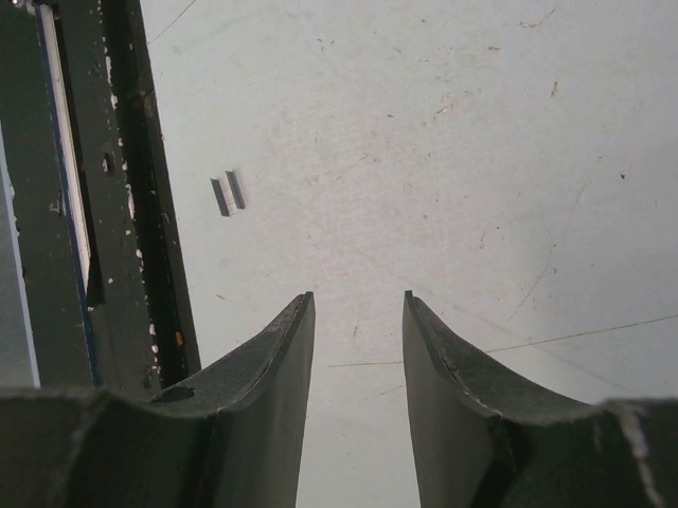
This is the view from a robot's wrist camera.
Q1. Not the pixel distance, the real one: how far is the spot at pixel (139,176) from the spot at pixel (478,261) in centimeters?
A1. ~24.0 cm

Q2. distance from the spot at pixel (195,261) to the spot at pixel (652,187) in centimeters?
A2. ~26.3 cm

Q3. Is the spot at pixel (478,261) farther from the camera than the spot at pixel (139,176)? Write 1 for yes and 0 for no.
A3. 0

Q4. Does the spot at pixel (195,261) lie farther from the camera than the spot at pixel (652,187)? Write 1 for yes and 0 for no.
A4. 1

